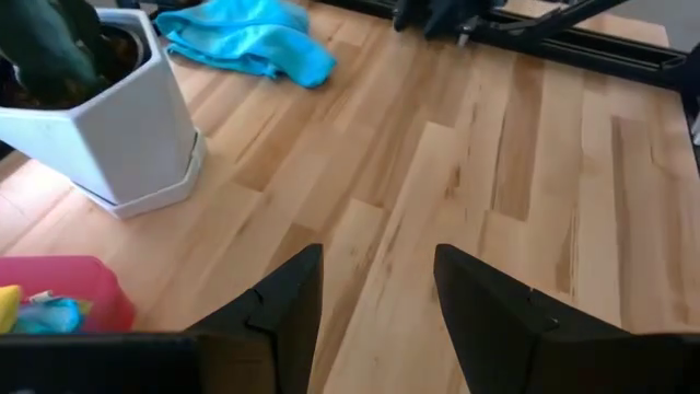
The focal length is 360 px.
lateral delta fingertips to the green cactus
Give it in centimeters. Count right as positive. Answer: -21.3
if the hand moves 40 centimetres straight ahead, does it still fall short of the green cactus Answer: No
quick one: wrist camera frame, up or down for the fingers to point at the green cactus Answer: up
